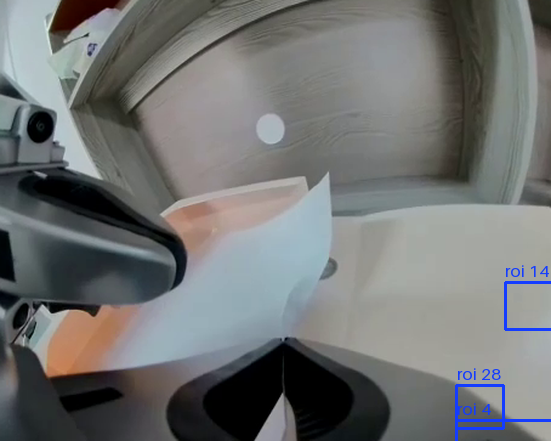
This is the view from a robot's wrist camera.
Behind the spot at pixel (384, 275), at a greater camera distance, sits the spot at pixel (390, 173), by 14.6 cm.
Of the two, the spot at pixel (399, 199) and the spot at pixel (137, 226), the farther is the spot at pixel (399, 199).
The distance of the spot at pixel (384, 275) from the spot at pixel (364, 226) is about 6.7 cm.
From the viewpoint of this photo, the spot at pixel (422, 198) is 19.9 cm away.
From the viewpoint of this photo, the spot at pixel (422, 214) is 14.8 cm away.
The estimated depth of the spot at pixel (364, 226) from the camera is 17.7 cm.
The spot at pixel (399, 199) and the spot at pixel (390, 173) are 8.0 cm apart.
